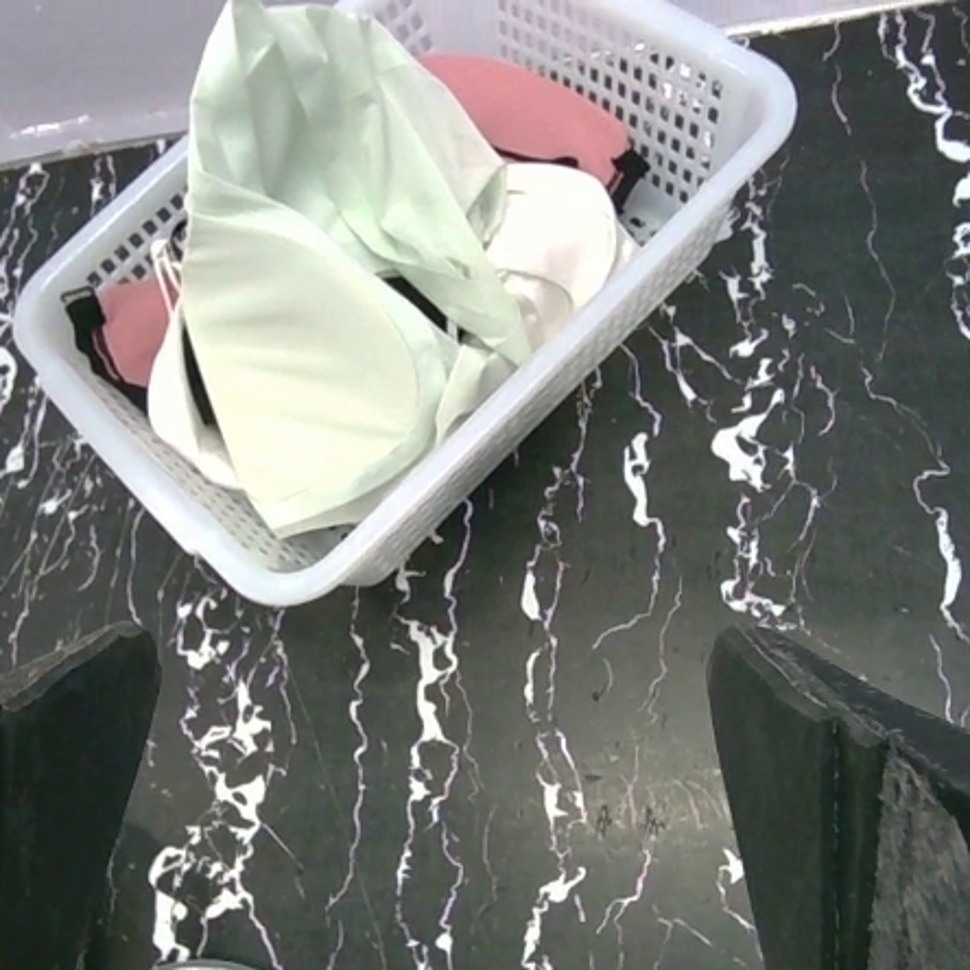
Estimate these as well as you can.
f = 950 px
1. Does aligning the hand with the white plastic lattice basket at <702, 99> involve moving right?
Yes.
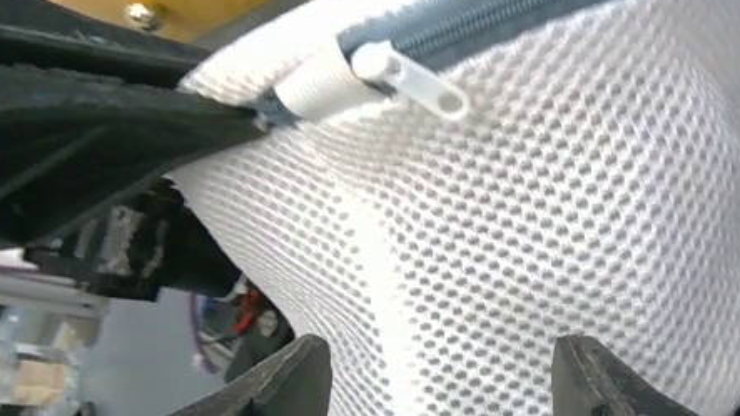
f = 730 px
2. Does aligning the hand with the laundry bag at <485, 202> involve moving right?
Yes.
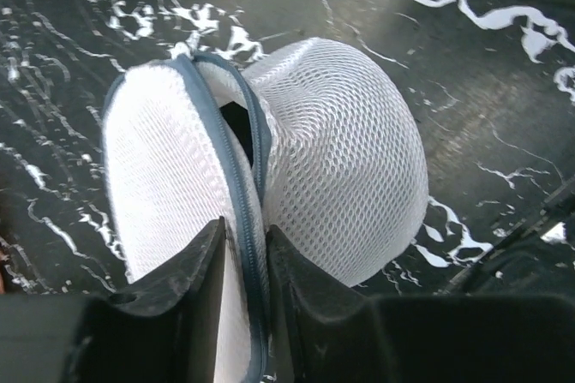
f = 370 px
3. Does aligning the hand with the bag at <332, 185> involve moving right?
Yes.
